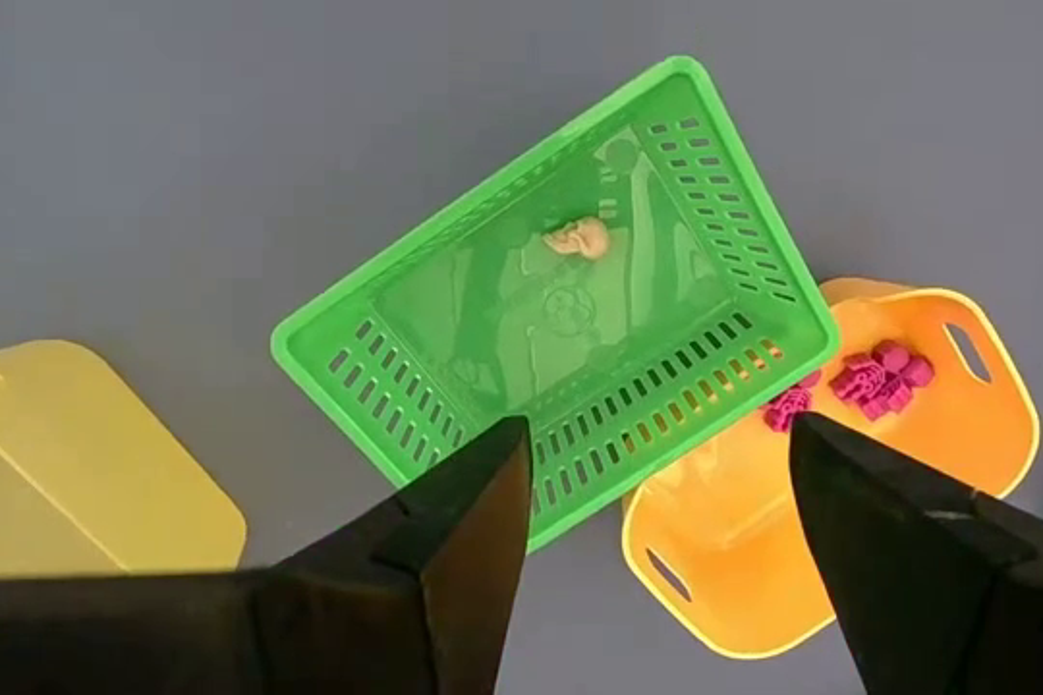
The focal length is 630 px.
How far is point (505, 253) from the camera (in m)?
0.242
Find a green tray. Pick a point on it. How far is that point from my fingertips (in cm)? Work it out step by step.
Where the fingertips would meet: at (660, 453), depth ≈ 10.9 cm
Green tray: at (634, 344), depth ≈ 26.2 cm
Forward = object depth - fingertip depth = 26.2 - 10.9 = 15.3 cm
Right of the fingertips ≈ 0.4 cm
Down from the fingertips ≈ -1.9 cm
Distance = √(forward² + right² + down²) = √(15.3² + 0.4² + (-1.9)²) = 15.4 cm
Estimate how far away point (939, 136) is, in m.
0.255
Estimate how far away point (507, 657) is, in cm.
30.8
